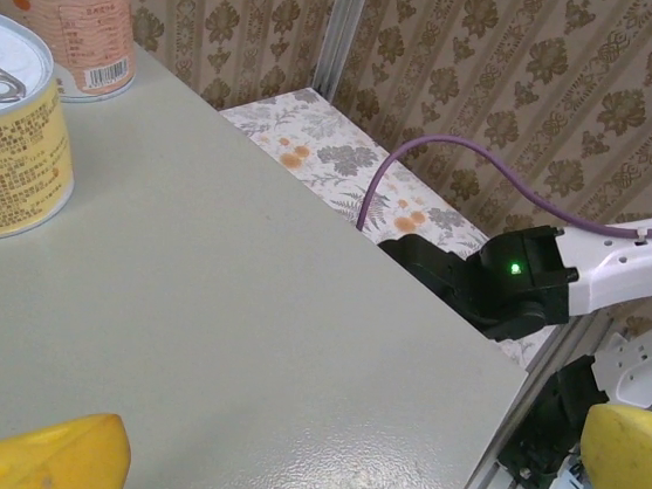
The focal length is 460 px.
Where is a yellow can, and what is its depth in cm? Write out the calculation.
Pixel: (20, 179)
Edges: (19, 26), (19, 232)
Span in pixels = 232 − 26 = 206 px
Actual span ≈ 8.6 cm
Distance = focal length × actual span ÷ span in pixels = 460 × 8.6 ÷ 206 = 19.2 cm
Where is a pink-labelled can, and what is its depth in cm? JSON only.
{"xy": [82, 19], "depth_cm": 22.9}
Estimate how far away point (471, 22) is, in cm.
77.8
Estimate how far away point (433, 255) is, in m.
0.391
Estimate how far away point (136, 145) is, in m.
0.254
